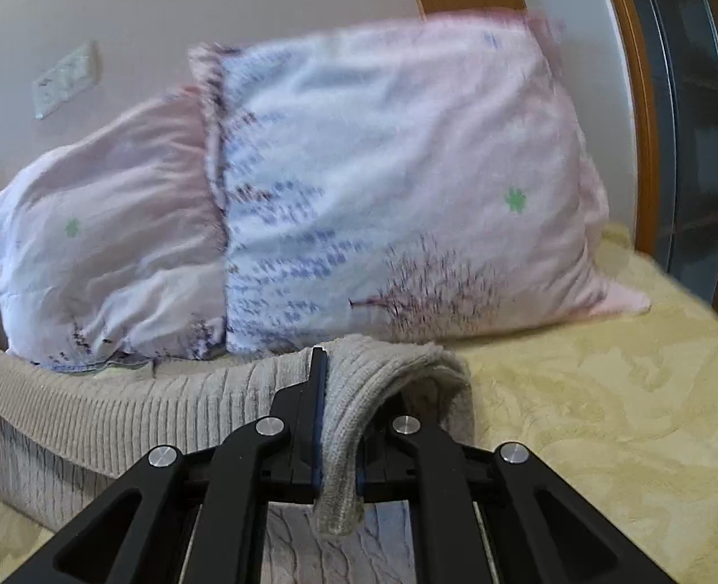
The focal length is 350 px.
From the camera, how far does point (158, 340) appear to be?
14.32 inches

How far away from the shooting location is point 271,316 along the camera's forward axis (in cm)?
33.4

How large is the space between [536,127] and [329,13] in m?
0.301

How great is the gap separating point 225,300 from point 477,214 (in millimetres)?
288

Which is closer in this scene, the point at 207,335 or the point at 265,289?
the point at 265,289

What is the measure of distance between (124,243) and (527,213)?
43.9 cm

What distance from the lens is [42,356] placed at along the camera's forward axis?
37.9 cm

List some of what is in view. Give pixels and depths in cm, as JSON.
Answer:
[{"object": "white wall socket", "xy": [65, 80], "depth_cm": 34.9}, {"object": "yellow bedspread", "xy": [622, 400], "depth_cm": 21.3}, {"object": "floral pillows", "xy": [395, 185], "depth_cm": 29.5}]

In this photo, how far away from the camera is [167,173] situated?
1.135 ft

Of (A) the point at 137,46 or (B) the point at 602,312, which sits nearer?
(B) the point at 602,312

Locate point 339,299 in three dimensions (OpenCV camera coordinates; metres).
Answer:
(-0.017, 0.007, 0.319)

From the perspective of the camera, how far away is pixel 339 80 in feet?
1.034

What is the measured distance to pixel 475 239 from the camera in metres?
0.290

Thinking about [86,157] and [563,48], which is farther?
[563,48]

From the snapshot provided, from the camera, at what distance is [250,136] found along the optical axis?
0.341 meters

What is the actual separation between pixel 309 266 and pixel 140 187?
0.762 ft

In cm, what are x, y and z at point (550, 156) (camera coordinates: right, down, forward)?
(19.1, -12.9, 28.8)

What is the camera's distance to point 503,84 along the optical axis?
28.8 cm
